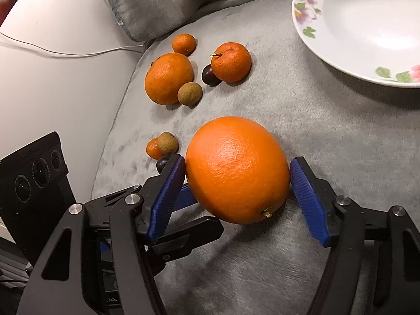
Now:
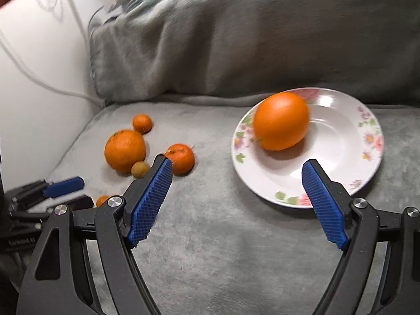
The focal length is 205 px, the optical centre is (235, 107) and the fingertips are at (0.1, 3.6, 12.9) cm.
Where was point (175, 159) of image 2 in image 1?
[223, 64]
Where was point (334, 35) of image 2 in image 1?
out of view
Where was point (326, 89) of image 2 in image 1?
out of view
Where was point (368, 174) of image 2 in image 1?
out of view
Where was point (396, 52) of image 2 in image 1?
out of view
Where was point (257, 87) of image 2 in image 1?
out of view
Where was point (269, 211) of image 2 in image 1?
[367, 102]
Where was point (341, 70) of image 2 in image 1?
out of view
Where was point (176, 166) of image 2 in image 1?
[228, 74]
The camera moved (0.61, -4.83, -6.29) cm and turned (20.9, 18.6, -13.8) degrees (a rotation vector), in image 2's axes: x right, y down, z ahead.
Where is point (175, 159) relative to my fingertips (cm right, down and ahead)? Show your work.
In image 1: (223, 64)
Lens distortion: too large to triangulate
Estimated depth: about 24.6 cm
Right of the camera: about -7.7 cm
Down from the camera: about 6.6 cm
From the fingertips = (right, down, depth) - fingertips = (-7.7, 6.6, 24.6) - (0.1, 3.6, 12.9) = (-7.8, 3.0, 11.7) cm
Between the fingers? no
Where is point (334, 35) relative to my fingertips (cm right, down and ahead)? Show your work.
In image 1: out of view, so can't triangulate
Estimated depth: about 22.9 cm
Right of the camera: about 12.5 cm
Down from the camera: about -9.1 cm
From the fingertips = (right, down, depth) - fingertips = (12.5, -9.1, 22.9) - (0.1, 3.6, 12.9) = (12.4, -12.7, 10.0) cm
Between the fingers? no
